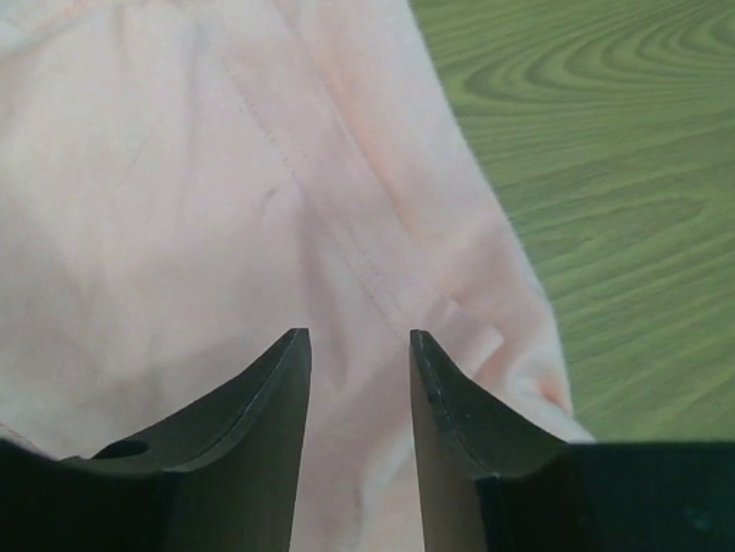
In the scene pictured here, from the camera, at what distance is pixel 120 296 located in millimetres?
192

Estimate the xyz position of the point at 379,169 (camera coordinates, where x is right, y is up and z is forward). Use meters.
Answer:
(0.005, 0.041, 0.220)

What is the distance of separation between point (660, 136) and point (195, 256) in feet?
0.690

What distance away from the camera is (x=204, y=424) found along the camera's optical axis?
0.278 feet

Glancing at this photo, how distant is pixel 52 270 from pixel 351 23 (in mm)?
139

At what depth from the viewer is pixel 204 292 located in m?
0.200

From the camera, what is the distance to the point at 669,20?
26.2 cm

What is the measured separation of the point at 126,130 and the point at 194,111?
0.95 inches

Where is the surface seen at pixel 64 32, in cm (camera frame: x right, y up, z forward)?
(-10.5, 8.4, 19.5)

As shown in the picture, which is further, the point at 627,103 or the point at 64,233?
the point at 627,103

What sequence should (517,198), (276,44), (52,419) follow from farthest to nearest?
1. (517,198)
2. (276,44)
3. (52,419)

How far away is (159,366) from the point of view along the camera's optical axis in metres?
0.194

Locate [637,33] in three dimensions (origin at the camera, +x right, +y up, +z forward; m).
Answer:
(0.126, 0.113, 0.257)

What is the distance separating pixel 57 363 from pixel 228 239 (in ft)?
0.226

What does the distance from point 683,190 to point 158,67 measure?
0.229m

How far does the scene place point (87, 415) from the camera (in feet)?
0.617

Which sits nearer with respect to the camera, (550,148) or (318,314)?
(318,314)

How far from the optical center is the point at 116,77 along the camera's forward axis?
19.8 centimetres

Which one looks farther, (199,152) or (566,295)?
(566,295)

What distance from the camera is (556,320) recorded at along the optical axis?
23.1 cm

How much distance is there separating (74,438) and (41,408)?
0.014 metres

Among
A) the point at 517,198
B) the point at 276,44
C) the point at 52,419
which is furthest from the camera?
the point at 517,198

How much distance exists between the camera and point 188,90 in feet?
0.669
